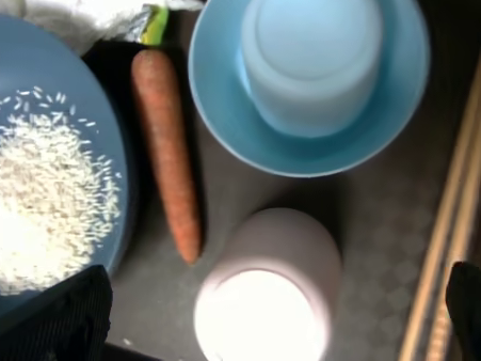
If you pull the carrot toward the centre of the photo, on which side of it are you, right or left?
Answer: right
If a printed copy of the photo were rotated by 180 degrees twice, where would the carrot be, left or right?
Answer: left
